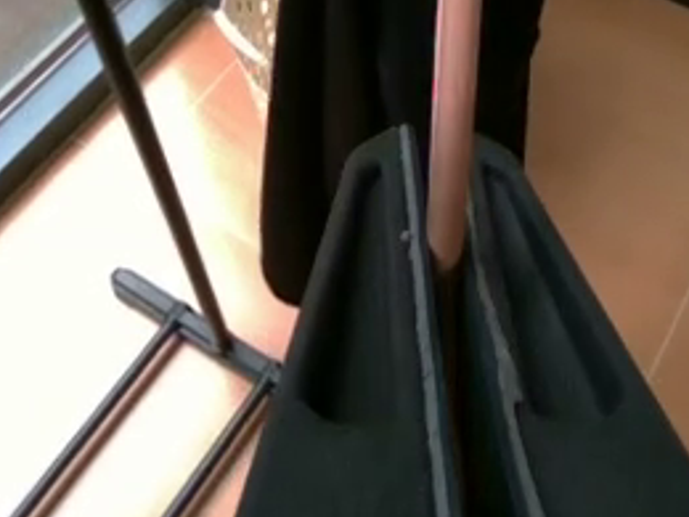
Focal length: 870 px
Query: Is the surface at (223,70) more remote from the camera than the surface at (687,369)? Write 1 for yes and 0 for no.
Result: 1
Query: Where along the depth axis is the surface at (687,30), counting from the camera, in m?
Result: 1.5
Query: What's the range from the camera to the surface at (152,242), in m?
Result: 1.4
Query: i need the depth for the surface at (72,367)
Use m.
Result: 1.3
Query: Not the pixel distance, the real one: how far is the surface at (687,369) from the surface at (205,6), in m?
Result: 1.1
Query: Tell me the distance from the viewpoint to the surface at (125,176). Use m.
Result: 1.4
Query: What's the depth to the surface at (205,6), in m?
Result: 1.6
